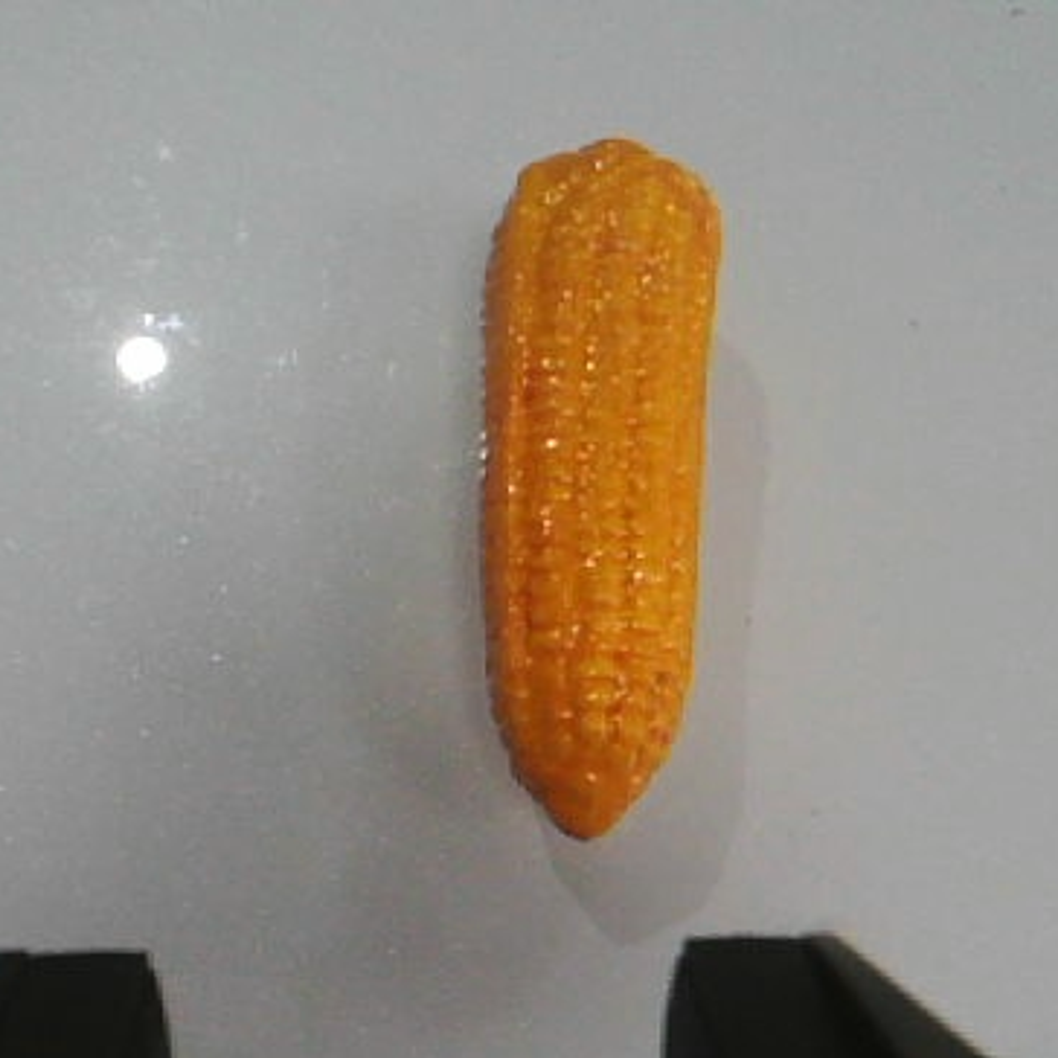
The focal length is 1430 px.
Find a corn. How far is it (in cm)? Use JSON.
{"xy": [608, 239], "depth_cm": 26.4}
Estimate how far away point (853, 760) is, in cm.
27.9
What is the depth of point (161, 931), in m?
0.280
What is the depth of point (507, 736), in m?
0.258
